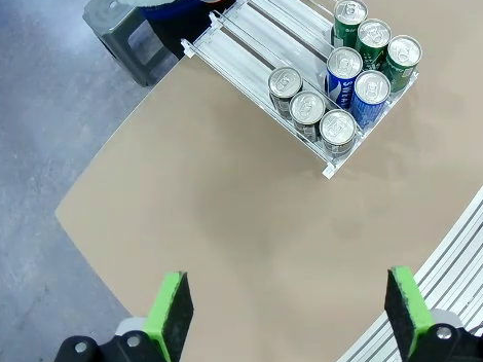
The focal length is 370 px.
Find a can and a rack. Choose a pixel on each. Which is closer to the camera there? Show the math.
Can: pixel (373, 85), depth ~ 50.6 cm
Rack: pixel (274, 27), depth ~ 68.7 cm
Depths: 50.6 < 68.7
Answer: can
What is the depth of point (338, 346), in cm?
57.5
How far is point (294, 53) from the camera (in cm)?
67.4
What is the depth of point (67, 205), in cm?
66.7
